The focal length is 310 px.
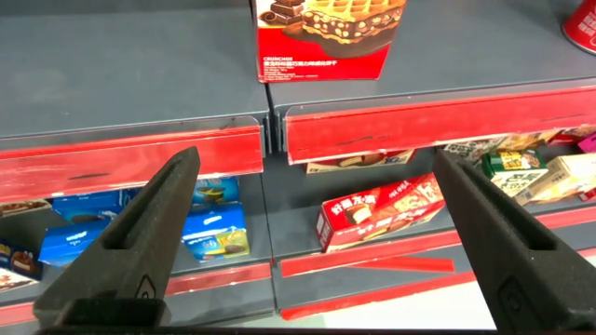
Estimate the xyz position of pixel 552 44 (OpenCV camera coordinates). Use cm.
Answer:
(25.0, -12.0, 29.2)

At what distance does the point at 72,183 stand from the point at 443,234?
678 millimetres

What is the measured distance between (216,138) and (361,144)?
119 mm

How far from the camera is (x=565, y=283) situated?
67 millimetres

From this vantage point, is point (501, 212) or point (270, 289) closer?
point (501, 212)

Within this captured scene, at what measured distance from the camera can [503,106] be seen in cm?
26.4

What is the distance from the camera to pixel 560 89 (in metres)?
0.269

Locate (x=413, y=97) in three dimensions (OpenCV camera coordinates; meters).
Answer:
(0.096, -0.058, 0.248)

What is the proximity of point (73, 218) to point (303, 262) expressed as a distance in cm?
43.5

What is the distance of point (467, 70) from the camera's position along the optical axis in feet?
0.874

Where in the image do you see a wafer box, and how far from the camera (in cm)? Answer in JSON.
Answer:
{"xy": [325, 33], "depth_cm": 21.1}

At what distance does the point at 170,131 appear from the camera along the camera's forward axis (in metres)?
0.227

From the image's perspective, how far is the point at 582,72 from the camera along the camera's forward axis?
0.274 m

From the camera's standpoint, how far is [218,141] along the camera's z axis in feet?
0.753

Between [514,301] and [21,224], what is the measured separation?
76.5 cm

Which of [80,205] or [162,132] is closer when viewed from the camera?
[162,132]

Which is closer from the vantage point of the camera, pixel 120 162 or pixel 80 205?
pixel 120 162

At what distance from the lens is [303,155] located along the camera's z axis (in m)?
0.253
